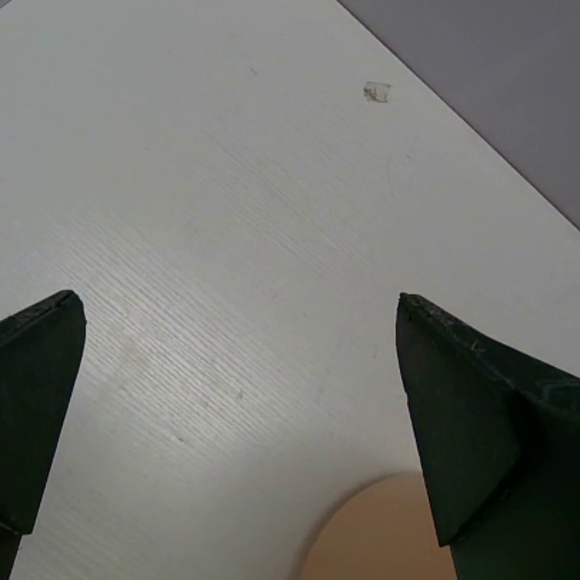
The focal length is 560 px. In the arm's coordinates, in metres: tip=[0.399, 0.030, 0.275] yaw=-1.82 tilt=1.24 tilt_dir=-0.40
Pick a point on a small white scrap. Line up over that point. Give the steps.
Small white scrap: pixel (380, 93)
Going straight down, the gripper lands at: (98, 378)
Error right in the image ≈ 0.232 m
Error up in the image ≈ 0.269 m
Image right, in the arm's axes = (cos(yaw), sin(yaw)) = (cos(-1.82), sin(-1.82)) = (-0.247, -0.969)
Image up, in the arm's axes = (-sin(yaw), cos(yaw)) = (0.969, -0.247)
Move = error right · image right + error up · image up = 0.232 · (-0.247, -0.969) + 0.269 · (0.969, -0.247) = (0.203, -0.291) m
Target = tip + move = (0.399, 0.030) + (0.203, -0.291) = (0.602, -0.261) m
Distance to move = √(0.203² + (-0.291)²) = 0.355 m
Already lined up (within 0.02 m)? 0.355 ≥ 0.02, so no
